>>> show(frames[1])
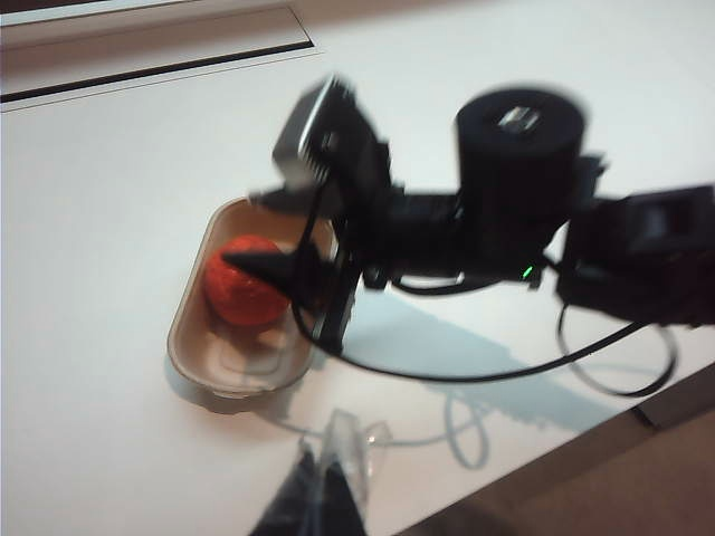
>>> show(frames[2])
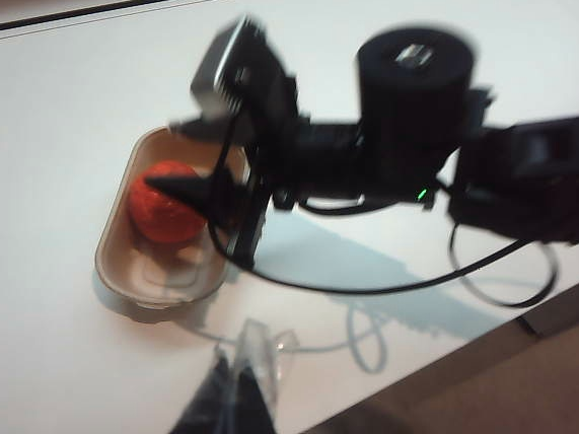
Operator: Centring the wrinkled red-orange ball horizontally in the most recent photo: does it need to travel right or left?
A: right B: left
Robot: A
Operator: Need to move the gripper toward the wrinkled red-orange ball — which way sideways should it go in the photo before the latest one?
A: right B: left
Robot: B
